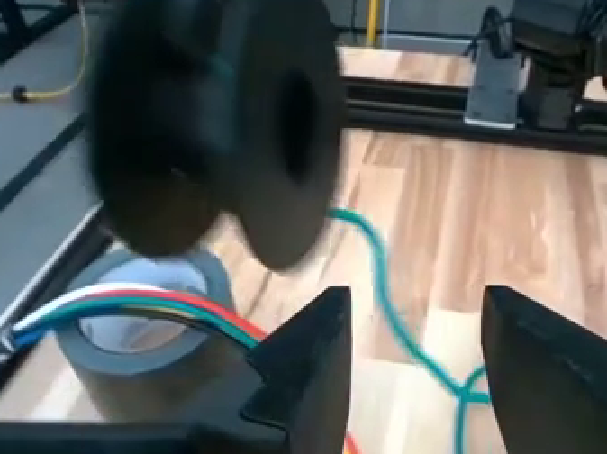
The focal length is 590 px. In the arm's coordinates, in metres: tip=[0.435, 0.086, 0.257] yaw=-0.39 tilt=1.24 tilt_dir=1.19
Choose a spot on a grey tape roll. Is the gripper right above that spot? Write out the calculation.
Grey tape roll: pixel (128, 355)
Going straight down, the gripper lands: below the picture
Error right in the picture: about -0.141 m
Error up in the picture: about 0.131 m
Picture right, in the arm's axes = (cos(yaw), sin(yaw)) = (cos(-0.39), sin(-0.39)) = (0.925, -0.380)
Picture up, in the arm's axes = (-sin(yaw), cos(yaw)) = (0.380, 0.925)
Move = error right * picture right + error up * picture up = -0.141 * (0.925, -0.380) + 0.131 * (0.380, 0.925) = (-0.081, 0.175) m
Goal = tip + move = (0.435, 0.086) + (-0.081, 0.175) = (0.354, 0.261) m
Length of the move = sqrt((-0.081)^2 + 0.175^2) = 0.193 m
Lined up (within 0.02 m)? 0.193 >= 0.02, so no
